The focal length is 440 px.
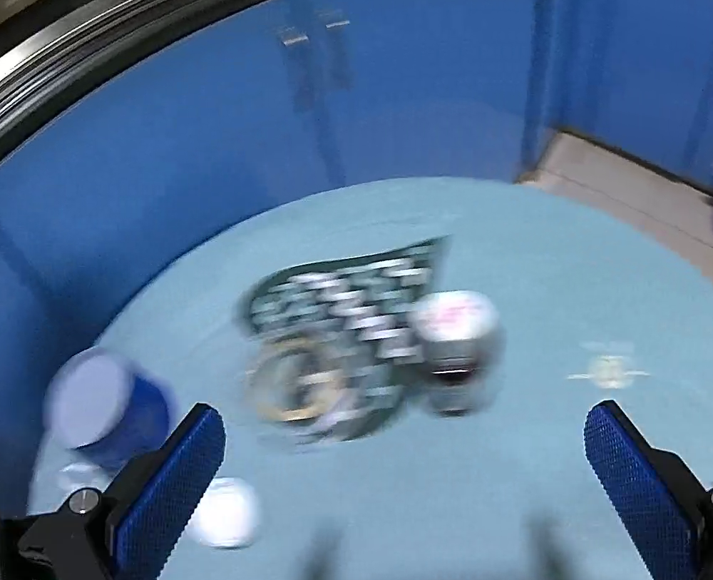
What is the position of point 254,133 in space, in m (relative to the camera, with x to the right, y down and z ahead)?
(-0.113, -0.168, 0.445)

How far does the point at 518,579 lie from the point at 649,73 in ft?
4.684

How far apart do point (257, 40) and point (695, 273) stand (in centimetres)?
45.4

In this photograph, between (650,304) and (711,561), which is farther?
(650,304)

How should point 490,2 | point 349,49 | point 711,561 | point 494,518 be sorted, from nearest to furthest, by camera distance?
point 711,561
point 494,518
point 349,49
point 490,2

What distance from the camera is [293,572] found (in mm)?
198

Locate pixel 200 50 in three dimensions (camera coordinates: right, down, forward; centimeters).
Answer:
(-14.9, -21.9, 34.4)

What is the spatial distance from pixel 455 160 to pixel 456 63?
215 mm

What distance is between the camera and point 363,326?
0.292m

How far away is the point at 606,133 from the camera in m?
1.279

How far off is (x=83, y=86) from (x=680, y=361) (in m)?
0.485

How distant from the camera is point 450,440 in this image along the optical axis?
0.763 feet

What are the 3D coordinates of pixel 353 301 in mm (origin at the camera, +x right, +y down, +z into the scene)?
(-2, 8, 308)

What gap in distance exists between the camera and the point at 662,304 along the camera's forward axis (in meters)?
0.258

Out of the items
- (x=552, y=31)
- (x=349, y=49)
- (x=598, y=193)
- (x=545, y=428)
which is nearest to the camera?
(x=545, y=428)

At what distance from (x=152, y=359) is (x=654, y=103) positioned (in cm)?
148.1

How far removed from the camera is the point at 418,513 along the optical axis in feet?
0.687

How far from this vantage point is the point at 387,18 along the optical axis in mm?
502

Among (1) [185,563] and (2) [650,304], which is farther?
(2) [650,304]

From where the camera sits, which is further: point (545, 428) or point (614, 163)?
point (614, 163)

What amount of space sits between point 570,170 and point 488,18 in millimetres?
762

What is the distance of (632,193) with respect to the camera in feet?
3.874

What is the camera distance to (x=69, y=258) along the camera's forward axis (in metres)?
0.334
